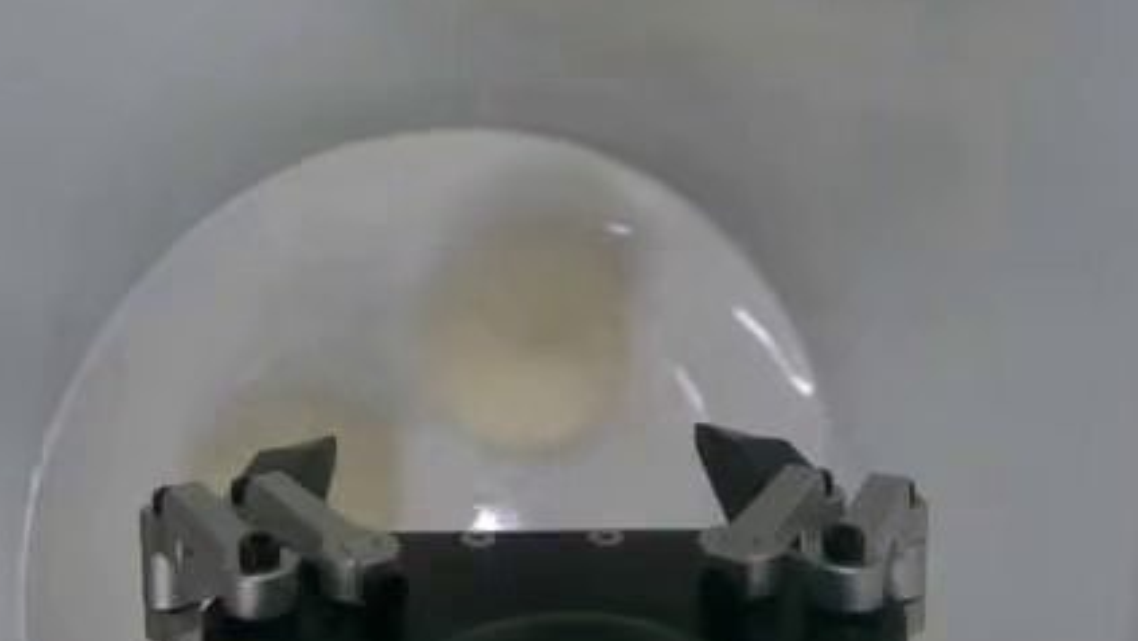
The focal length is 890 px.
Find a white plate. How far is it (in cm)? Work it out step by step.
Position in the image: (267, 340)
Edge pixels: (27, 520), (741, 255)
Span in the image = √((741 - 27)² + (520 - 255)²) = 762 px
Real span ≈ 28.0 cm
Distance from the camera = focal length · real span / span in the image = 890 · 28.0 / 762 = 32.7 cm
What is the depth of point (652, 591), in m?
0.150
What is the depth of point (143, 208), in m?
0.328
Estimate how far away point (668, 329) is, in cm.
36.4
